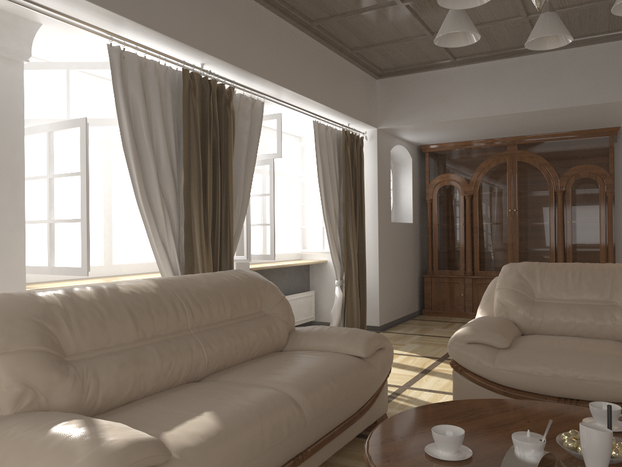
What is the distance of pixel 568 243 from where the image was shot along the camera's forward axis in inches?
254

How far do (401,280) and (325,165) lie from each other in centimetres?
211

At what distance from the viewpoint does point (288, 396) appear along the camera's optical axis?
7.18 feet

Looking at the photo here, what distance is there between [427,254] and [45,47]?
5.65m

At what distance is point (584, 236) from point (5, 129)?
602 cm

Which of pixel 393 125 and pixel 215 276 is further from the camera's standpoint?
pixel 393 125

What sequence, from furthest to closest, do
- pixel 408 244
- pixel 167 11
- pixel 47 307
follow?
pixel 408 244, pixel 167 11, pixel 47 307

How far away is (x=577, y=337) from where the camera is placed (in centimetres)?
333

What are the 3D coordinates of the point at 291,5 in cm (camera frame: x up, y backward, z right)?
(179, -422, -15)

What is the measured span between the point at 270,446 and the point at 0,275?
6.07ft

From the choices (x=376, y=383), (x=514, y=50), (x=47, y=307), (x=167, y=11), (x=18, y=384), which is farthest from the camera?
(x=514, y=50)

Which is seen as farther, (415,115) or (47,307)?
(415,115)

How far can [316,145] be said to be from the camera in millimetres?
5216

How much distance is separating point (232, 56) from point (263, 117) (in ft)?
4.12

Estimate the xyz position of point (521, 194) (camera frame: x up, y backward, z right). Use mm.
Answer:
(481, -6716, 2624)

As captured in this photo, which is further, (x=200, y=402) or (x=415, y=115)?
(x=415, y=115)

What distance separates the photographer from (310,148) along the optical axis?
6.54 metres

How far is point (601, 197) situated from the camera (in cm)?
628

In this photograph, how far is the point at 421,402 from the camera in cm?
351

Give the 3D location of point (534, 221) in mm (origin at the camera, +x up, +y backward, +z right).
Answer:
(146, -6639, 2759)

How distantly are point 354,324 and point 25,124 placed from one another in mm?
3561

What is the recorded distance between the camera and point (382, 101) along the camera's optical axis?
19.9 feet

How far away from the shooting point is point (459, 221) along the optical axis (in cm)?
709
